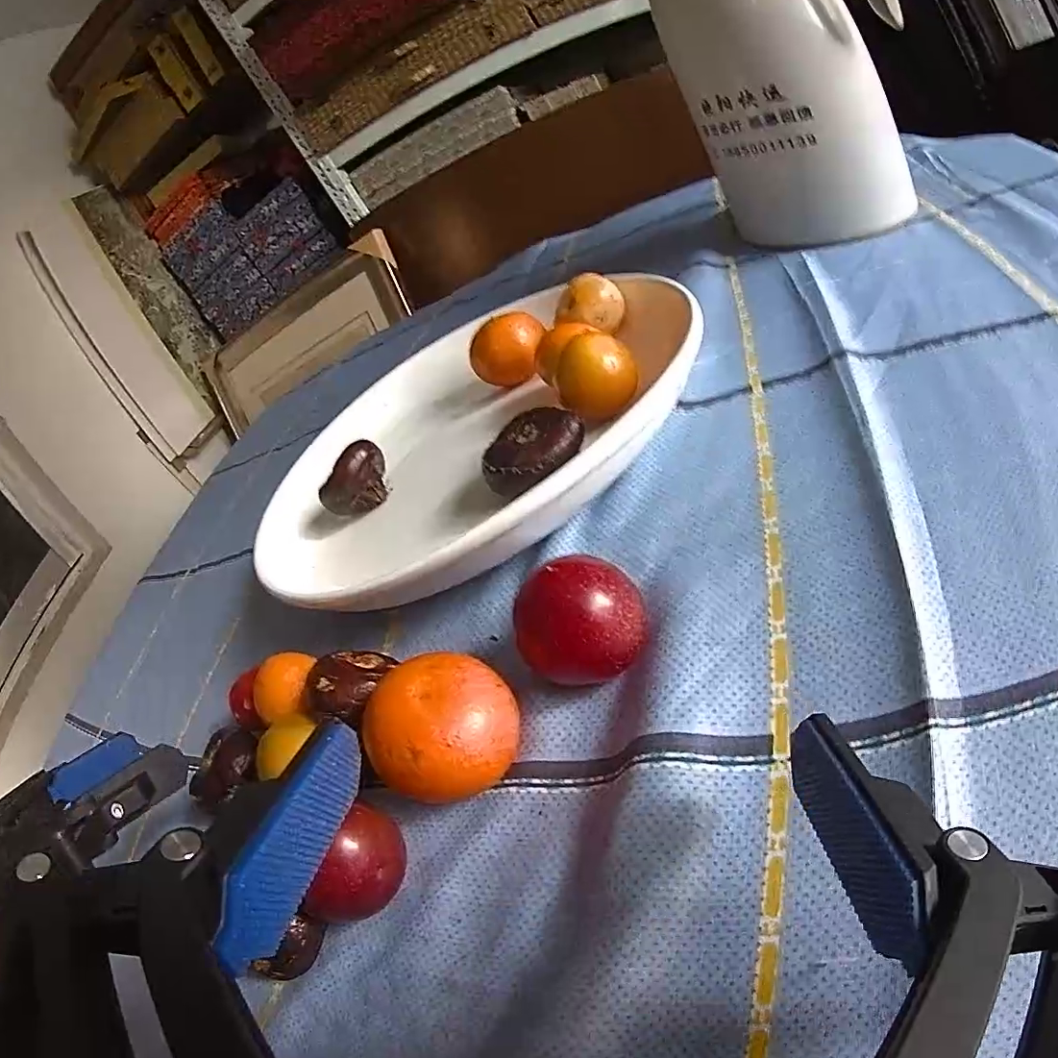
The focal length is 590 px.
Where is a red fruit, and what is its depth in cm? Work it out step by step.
Position in the image: (581, 618)
Edge pixels: (512, 621), (648, 621)
Span in the image = 648 − 512 = 136 px
Physical span ≈ 3.8 cm
Depth = focal length × physical span ÷ span in the image = 590 × 3.8 ÷ 136 = 16.5 cm
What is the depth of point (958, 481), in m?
0.159
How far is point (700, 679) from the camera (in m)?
0.158
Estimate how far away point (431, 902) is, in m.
0.145
